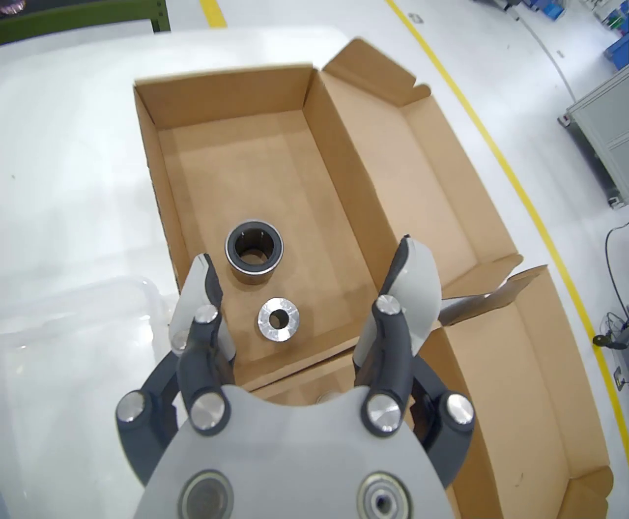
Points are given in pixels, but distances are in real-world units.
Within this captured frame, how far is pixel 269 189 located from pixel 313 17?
1758mm

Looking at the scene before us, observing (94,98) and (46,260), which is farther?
(94,98)

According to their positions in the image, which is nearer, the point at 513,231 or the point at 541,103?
the point at 513,231

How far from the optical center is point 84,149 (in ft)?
0.89

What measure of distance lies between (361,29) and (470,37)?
3.782 ft

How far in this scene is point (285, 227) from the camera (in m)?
0.29

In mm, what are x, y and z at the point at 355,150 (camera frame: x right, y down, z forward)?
(55, -114, 265)

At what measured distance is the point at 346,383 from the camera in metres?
0.26

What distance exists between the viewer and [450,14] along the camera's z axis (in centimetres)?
185.6

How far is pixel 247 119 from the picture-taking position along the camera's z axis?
32.1 cm

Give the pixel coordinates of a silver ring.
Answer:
(278,320)

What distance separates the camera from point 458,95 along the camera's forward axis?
1.50 metres

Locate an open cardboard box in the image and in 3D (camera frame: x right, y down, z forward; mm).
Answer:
(221, 98), at (-104, -187, 283)

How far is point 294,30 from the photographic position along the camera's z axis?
0.39m

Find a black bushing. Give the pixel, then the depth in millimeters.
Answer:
(255,249), 256 millimeters

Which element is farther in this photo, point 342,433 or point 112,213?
point 112,213

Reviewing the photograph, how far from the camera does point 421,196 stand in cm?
32.1

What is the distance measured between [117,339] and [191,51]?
1.327ft

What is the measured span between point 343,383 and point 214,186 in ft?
0.90

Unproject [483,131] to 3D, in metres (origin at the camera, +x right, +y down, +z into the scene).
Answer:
(1.152, -0.776, 1.451)
